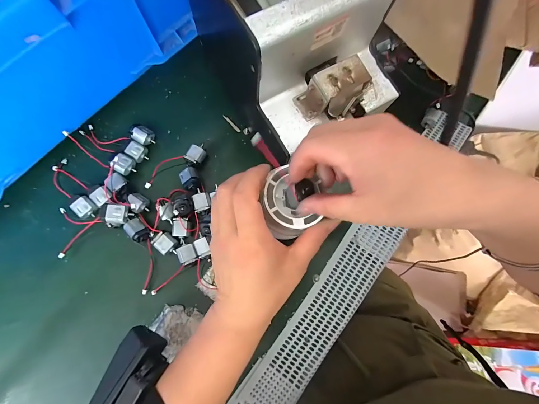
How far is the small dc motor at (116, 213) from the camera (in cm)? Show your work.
Endpoints: (99, 215), (129, 215)
True span ≈ 3.0 cm
Apparent span = 129 - 99 = 30 px
Focal length ≈ 250 px
Depth = focal length · true span / apparent span = 250 · 3.0 / 30 = 25.0 cm
